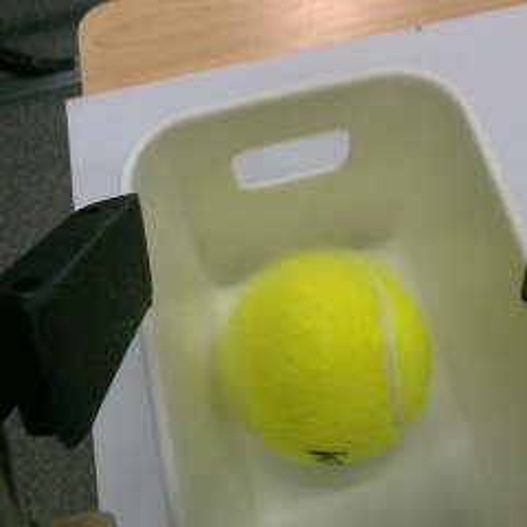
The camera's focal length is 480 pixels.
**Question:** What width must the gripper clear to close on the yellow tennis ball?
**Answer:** 6.8 centimeters

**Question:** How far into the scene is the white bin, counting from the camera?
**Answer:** 14.5 centimeters

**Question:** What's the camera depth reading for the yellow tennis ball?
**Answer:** 14.3 centimeters

